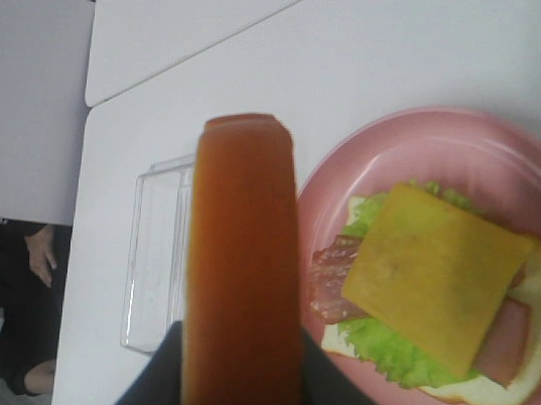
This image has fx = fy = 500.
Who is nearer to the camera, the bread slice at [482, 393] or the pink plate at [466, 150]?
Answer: The bread slice
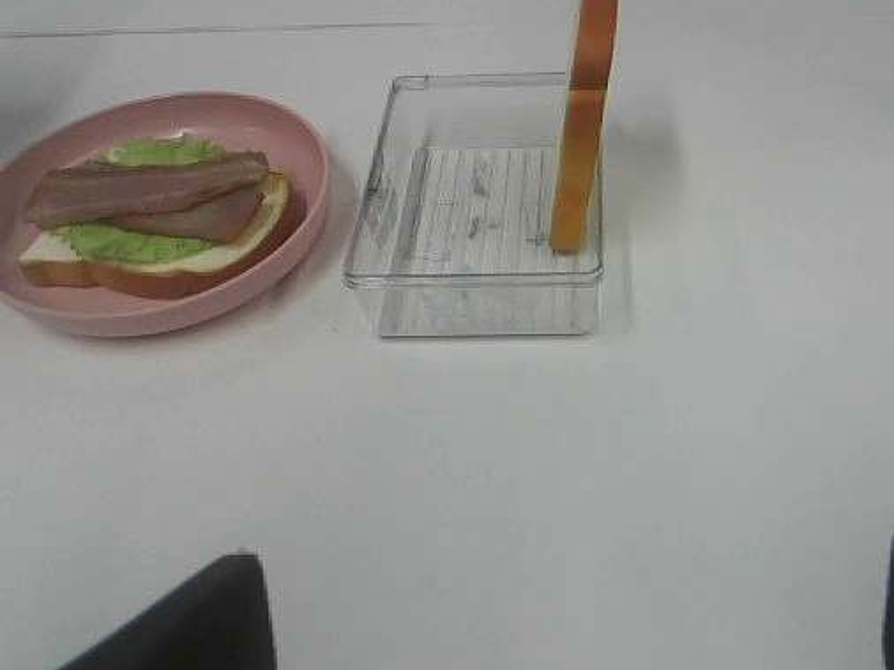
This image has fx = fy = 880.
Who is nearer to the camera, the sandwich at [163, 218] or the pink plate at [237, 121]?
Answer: The sandwich
